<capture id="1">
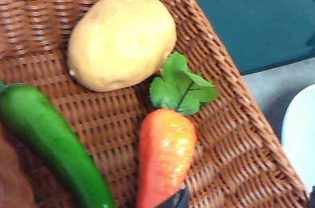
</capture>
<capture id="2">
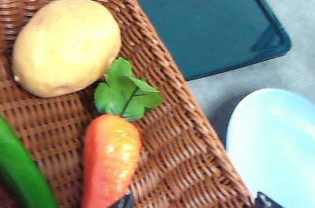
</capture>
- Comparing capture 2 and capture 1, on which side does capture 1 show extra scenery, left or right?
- Left
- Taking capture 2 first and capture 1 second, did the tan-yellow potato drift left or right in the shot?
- Right
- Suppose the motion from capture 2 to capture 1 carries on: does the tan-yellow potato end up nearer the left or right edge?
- Right
